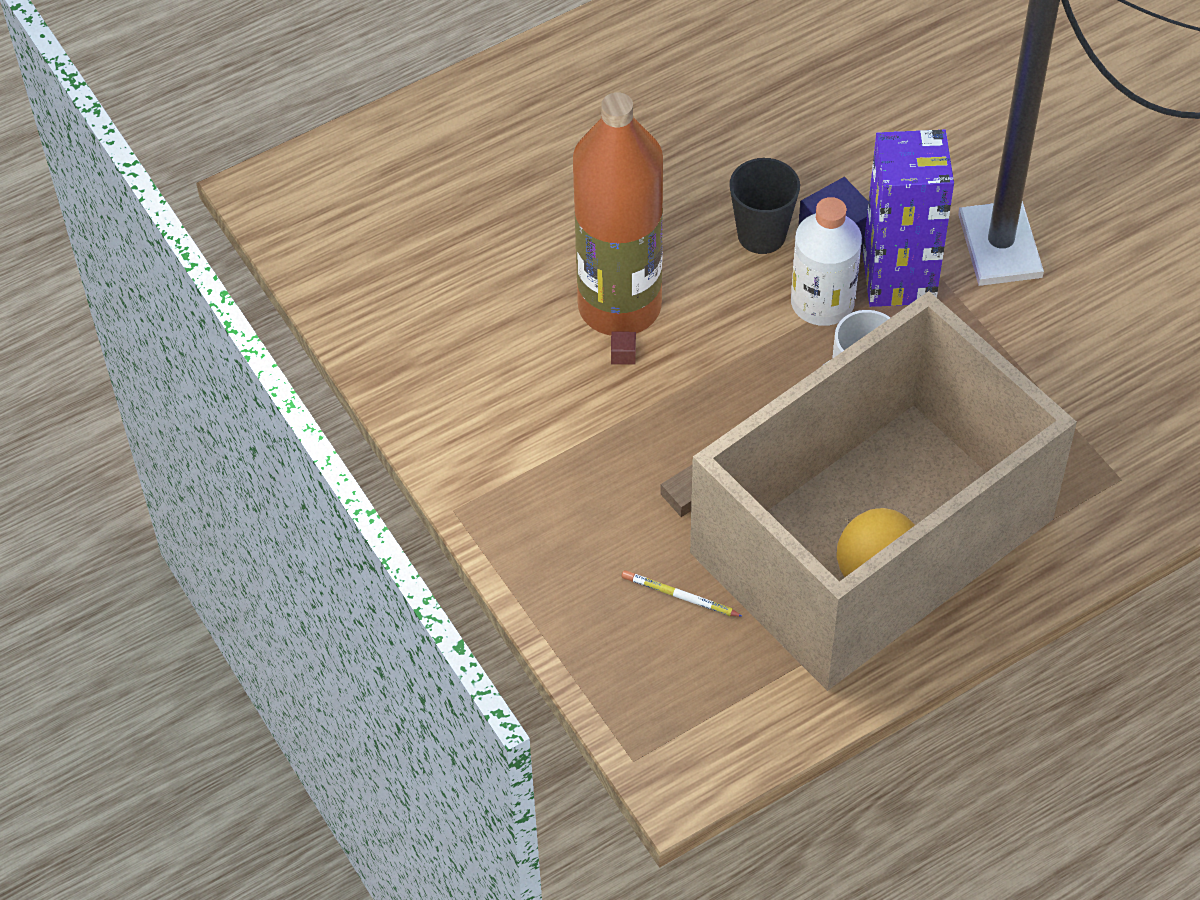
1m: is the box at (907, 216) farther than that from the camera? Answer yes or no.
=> yes
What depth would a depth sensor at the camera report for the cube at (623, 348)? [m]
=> 2.68m
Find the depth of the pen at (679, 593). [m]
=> 2.53m
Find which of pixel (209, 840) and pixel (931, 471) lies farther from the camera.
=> pixel (209, 840)
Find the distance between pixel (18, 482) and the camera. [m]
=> 3.41m
